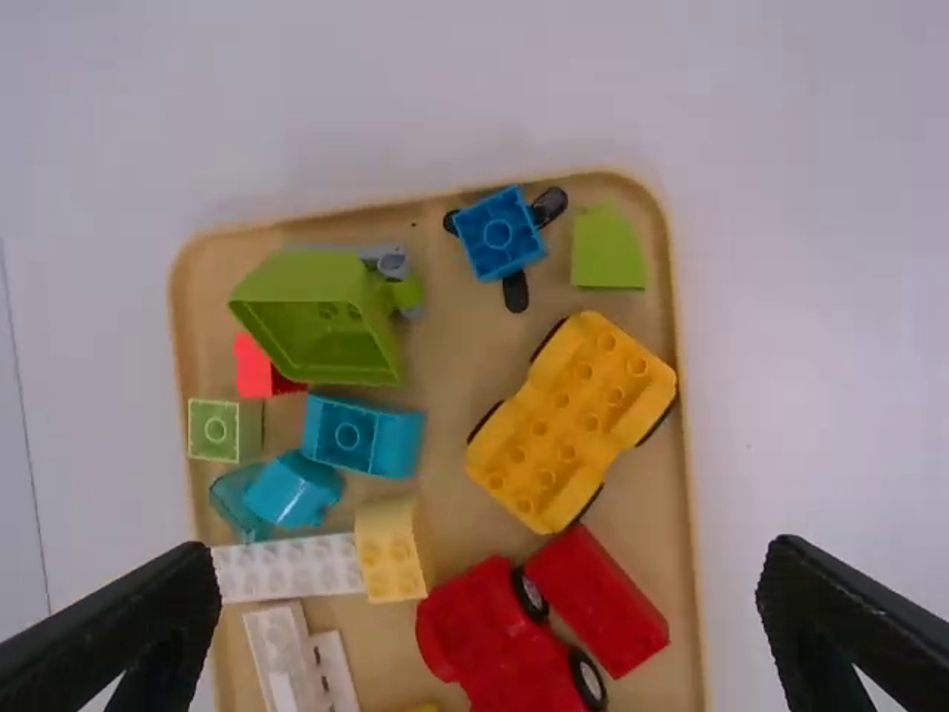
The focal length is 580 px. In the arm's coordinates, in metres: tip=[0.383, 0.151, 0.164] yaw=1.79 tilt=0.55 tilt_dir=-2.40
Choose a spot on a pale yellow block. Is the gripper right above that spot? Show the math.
Pale yellow block: at (395, 551)
Spot straight below the gripper: (601, 445)
Gap right in the image ≈ -0.100 m
Gap up in the image ≈ -0.055 m
Image right, in the arm's axes = (cos(yaw), sin(yaw)) = (cos(1.79), sin(1.79)) = (-0.217, 0.976)
Image up, in the arm's axes = (-sin(yaw), cos(yaw)) = (-0.976, -0.217)
Move = gap right × image right + gap up × image up = -0.100 × (-0.217, 0.976) + (-0.055) × (-0.976, -0.217) = (0.075, -0.086) m
Goal = tip + move = (0.383, 0.151) + (0.075, -0.086) = (0.458, 0.065) m
Distance to move = √(0.075² + (-0.086)²) = 0.114 m
Lined up (within 0.02 m)? 0.114 ≥ 0.02, so no
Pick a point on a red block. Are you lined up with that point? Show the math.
Red block: at (599, 601)
Spot straight below the gripper: (601, 445)
Gap right in the image ≈ -0.003 m
Gap up in the image ≈ -0.071 m
Image right, in the arm's axes = (cos(yaw), sin(yaw)) = (cos(1.79), sin(1.79)) = (-0.217, 0.976)
Image up, in the arm's axes = (-sin(yaw), cos(yaw)) = (-0.976, -0.217)
Move = gap right × image right + gap up × image up = -0.003 × (-0.217, 0.976) + (-0.071) × (-0.976, -0.217) = (0.070, 0.012) m
Goal = tip + move = (0.383, 0.151) + (0.070, 0.012) = (0.453, 0.163) m
Distance to move = √(0.070² + 0.012²) = 0.071 m
Lined up (within 0.02 m)? 0.071 ≥ 0.02, so no
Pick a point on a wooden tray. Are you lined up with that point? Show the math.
Wooden tray: at (685, 519)
Spot straight below the gripper: (601, 445)
Gap right in the image ≈ 0.035 m
Gap up in the image ≈ -0.036 m
Image right, in the arm's axes = (cos(yaw), sin(yaw)) = (cos(1.79), sin(1.79)) = (-0.217, 0.976)
Image up, in the arm's axes = (-sin(yaw), cos(yaw)) = (-0.976, -0.217)
Move = gap right × image right + gap up × image up = 0.035 × (-0.217, 0.976) + (-0.036) × (-0.976, -0.217) = (0.028, 0.042) m
Goal = tip + move = (0.383, 0.151) + (0.028, 0.042) = (0.411, 0.193) m
Distance to move = √(0.028² + 0.042²) = 0.050 m
Lined up (within 0.02 m)? 0.050 ≥ 0.02, so no
